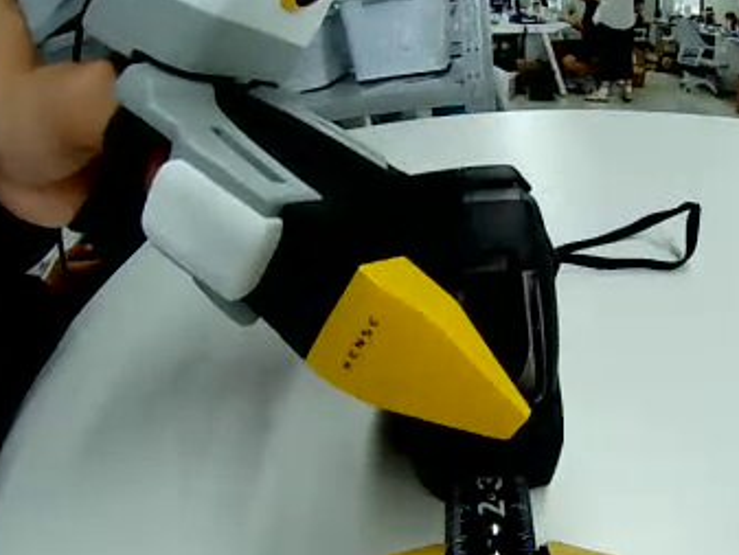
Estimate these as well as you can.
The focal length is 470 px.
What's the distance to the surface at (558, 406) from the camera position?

roughly 12.1 cm

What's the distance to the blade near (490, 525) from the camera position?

roughly 10.8 cm

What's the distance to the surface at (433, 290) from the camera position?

roughly 10.1 cm

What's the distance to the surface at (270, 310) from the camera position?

roughly 10.0 cm

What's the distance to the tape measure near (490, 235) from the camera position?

roughly 11.3 cm

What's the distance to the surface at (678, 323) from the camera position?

roughly 17.2 cm

